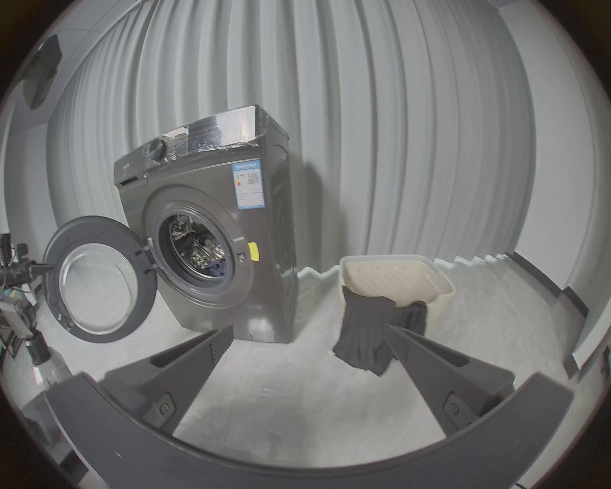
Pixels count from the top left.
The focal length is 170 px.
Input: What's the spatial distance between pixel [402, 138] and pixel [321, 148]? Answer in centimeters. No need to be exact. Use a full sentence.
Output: The 3D distance between pixel [402, 138] and pixel [321, 148] comes to 44 cm.
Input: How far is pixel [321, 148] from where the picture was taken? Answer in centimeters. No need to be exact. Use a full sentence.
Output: The distance between the lens and pixel [321, 148] is 77 cm.
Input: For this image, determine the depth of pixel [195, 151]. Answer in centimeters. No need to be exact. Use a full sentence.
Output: The range from the camera to pixel [195, 151] is 32 cm.
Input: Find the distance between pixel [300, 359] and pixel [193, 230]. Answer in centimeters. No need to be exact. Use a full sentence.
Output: Measured in 3D, the distance from pixel [300, 359] to pixel [193, 230] is 82 cm.
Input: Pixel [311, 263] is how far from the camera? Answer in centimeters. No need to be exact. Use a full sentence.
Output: In this image, the depth of pixel [311, 263] is roughly 113 cm.
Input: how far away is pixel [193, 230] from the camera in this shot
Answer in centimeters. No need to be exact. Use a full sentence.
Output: The distance from the camera to pixel [193, 230] is 78 cm.
